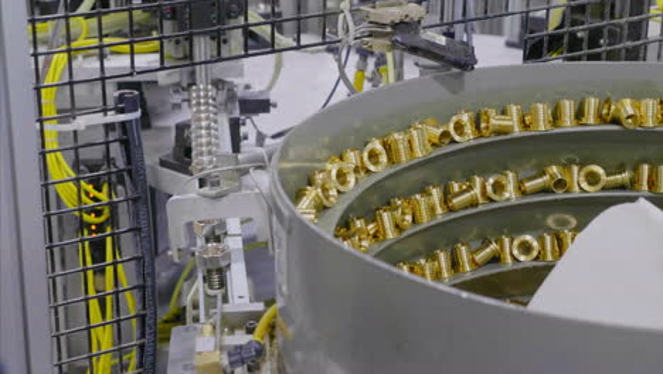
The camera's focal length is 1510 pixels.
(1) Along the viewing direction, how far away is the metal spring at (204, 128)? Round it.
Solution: 1.3 meters
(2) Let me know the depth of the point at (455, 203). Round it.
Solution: 1.3 meters
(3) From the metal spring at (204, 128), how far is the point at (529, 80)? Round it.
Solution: 0.3 meters
